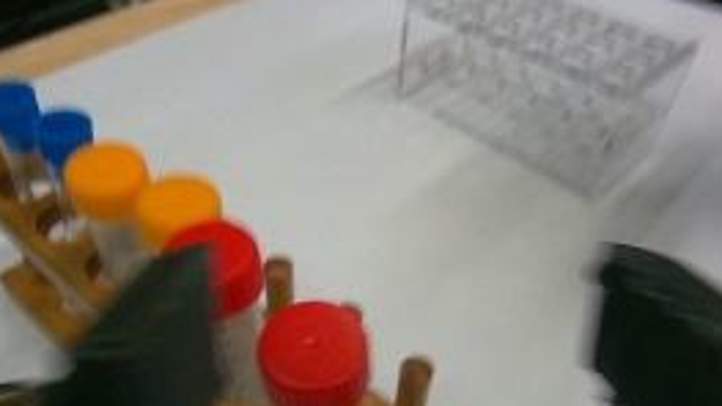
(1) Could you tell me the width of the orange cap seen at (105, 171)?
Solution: 2 centimeters
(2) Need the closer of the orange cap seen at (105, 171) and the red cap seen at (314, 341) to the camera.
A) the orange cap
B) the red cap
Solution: B
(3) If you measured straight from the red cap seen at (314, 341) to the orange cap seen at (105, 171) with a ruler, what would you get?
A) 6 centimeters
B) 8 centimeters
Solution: B
